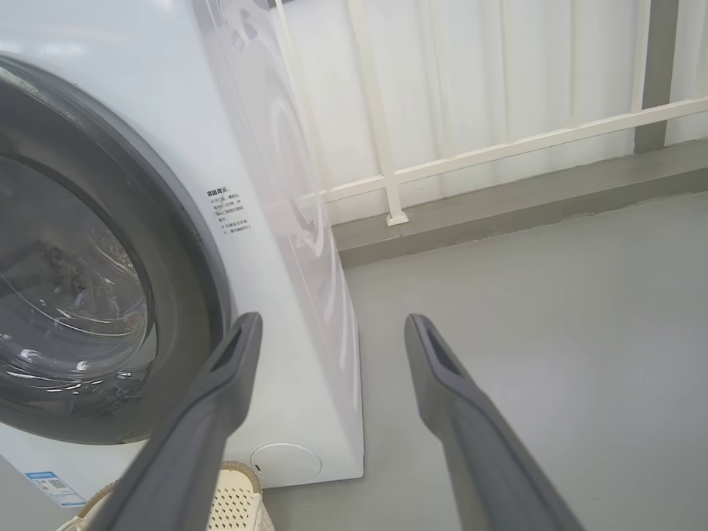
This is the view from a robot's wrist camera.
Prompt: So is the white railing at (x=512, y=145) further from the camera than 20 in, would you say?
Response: Yes.

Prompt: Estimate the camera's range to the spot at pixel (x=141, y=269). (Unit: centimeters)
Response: Looks like 38.6 cm.

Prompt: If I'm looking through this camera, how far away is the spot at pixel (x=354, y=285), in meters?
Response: It's about 1.198 m away.

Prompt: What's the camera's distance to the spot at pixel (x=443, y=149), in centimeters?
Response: I'd estimate 133.4 cm.

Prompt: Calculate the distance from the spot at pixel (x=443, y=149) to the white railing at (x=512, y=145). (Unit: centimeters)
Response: Roughly 22.8 cm.

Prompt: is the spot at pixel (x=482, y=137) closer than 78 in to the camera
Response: Yes.

